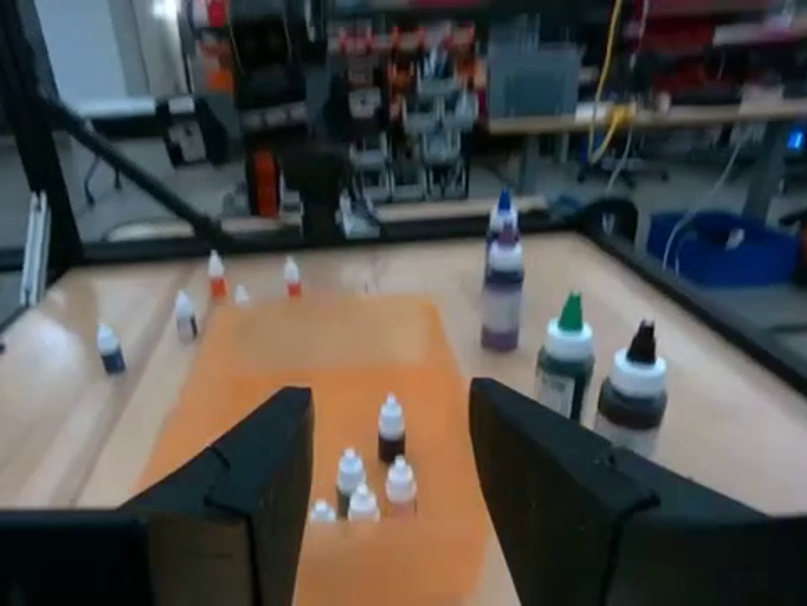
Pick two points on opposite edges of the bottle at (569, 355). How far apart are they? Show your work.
Actual size ≈ 3.2 cm
Edges: (541, 348), (593, 361)
Apparent size = √((593 − 541)² + (361 − 348)²) = 54 px
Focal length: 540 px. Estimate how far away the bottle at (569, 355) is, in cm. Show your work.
Depth = focal length × actual size ÷ apparent size = 540 × 3.2 ÷ 54 = 32.0 cm
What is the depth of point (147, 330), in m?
0.58
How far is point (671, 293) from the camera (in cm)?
56.8
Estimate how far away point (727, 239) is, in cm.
243.0
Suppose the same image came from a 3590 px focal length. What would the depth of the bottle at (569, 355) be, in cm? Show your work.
Depth = focal length × actual size ÷ apparent size = 3590 × 3.2 ÷ 54 = 212.7 cm
